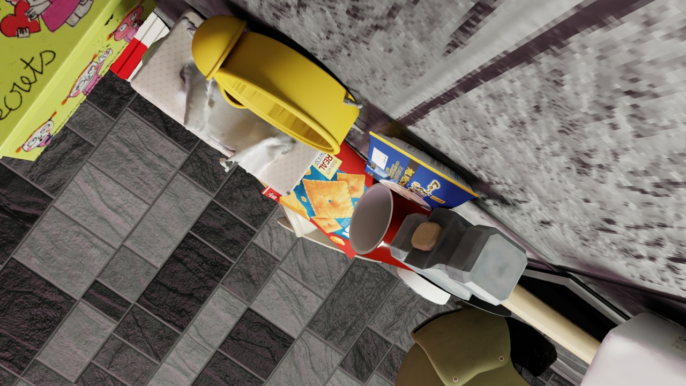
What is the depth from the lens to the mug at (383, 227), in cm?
50.3
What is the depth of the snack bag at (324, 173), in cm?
58.1
